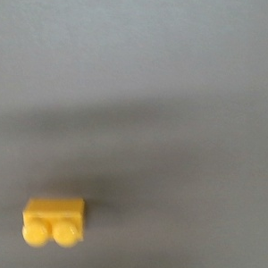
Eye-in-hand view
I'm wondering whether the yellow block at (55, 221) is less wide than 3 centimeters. No
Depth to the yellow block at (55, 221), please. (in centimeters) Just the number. 36.4
